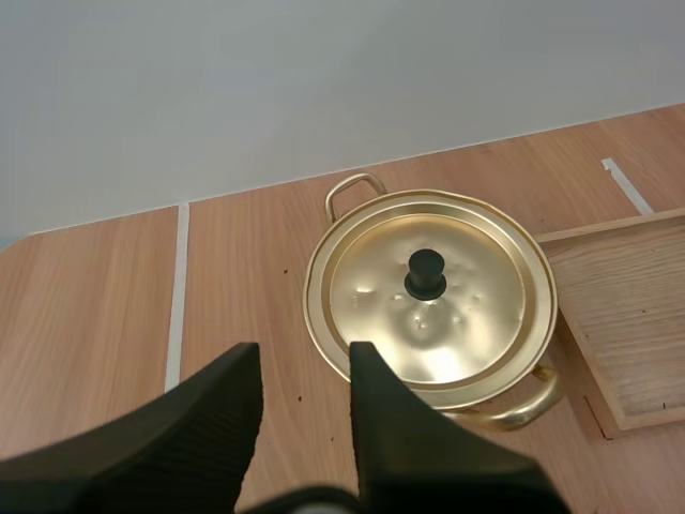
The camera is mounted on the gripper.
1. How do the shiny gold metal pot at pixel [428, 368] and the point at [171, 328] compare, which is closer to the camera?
That's the shiny gold metal pot at pixel [428, 368].
